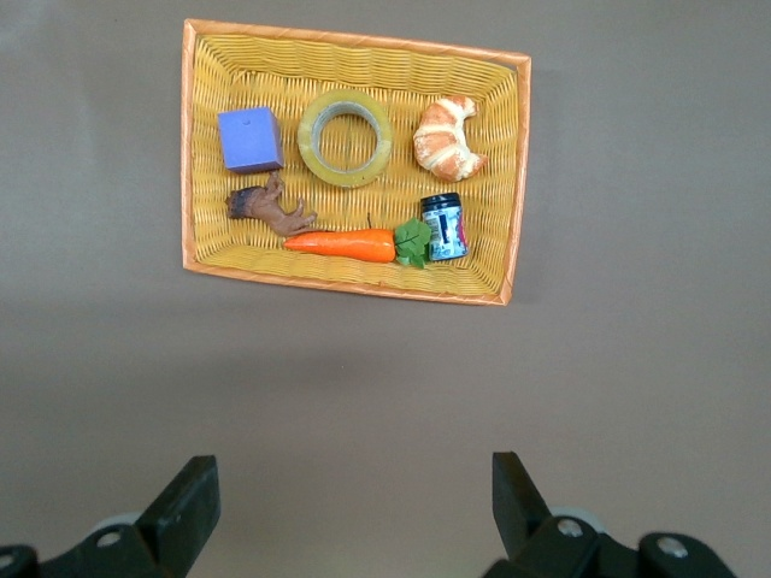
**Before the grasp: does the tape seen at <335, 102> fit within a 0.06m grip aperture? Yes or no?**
No.

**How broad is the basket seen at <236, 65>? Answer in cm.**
39.4cm.

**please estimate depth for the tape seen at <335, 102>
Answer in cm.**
55.2cm.

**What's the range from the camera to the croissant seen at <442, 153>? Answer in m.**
0.552m.

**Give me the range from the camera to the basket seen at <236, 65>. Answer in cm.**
56.4cm.

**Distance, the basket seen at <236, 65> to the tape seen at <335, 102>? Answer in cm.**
13.3cm.

